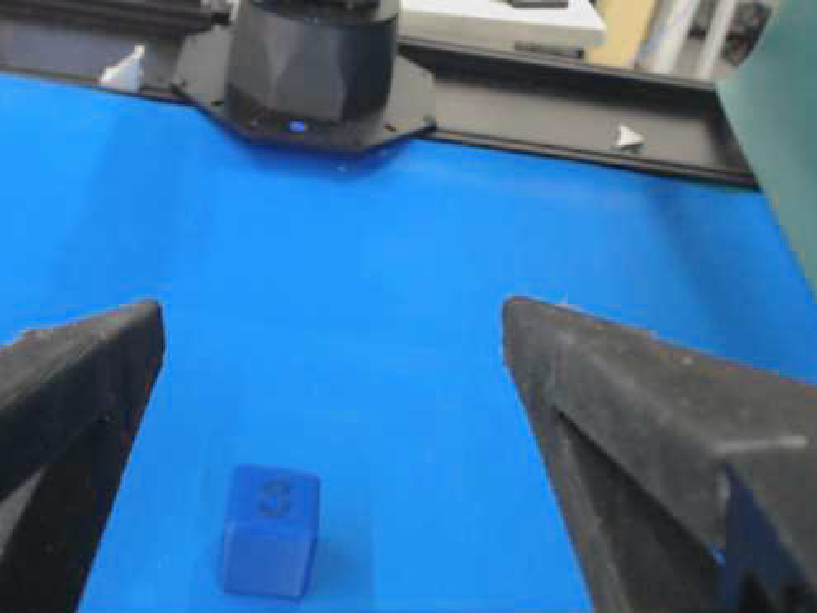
**Question:** Could you tell me the width of the blue block? Use inches. Just the number.
**Answer:** 1.5

